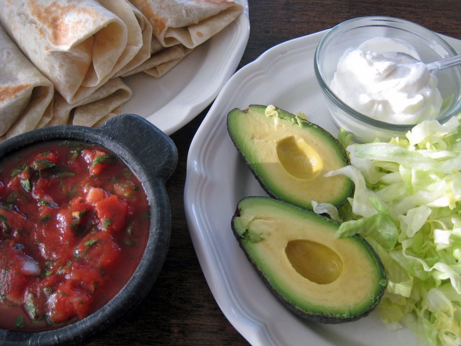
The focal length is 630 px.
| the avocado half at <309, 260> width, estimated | 5.6 centimeters |
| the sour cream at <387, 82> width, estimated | 7.6 centimeters |
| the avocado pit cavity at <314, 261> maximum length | 3.6 centimeters |
